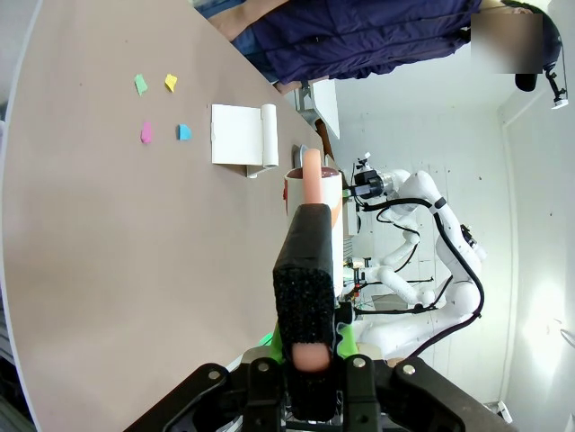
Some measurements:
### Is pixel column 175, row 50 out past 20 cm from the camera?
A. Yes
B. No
A

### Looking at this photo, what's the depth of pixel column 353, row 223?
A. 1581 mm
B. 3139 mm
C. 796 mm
B

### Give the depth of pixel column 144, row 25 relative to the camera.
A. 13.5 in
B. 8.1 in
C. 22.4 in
A

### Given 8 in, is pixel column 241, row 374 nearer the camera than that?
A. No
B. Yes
B

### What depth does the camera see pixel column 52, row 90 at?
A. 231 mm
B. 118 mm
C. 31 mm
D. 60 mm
A

